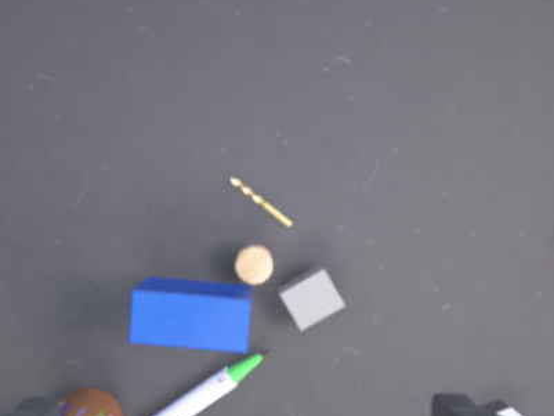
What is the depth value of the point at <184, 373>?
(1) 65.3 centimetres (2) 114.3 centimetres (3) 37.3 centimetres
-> 3
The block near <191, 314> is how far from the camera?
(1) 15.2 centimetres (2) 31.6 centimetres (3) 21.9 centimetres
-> 2
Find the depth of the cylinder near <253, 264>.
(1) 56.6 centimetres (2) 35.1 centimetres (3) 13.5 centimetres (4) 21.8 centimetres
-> 2
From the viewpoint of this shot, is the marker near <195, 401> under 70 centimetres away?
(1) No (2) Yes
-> 2
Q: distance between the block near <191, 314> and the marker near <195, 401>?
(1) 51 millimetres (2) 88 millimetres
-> 2
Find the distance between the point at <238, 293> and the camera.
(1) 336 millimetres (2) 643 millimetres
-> 1
